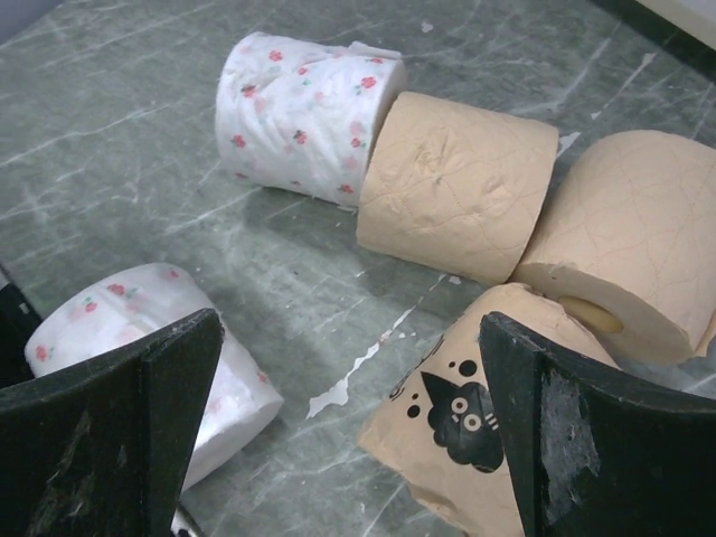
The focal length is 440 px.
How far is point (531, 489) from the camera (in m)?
0.102
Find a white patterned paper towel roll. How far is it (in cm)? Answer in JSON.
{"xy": [302, 106], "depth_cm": 28.7}
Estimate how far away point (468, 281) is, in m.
0.344
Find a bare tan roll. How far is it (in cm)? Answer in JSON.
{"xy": [622, 246], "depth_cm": 24.0}
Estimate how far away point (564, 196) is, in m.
0.285
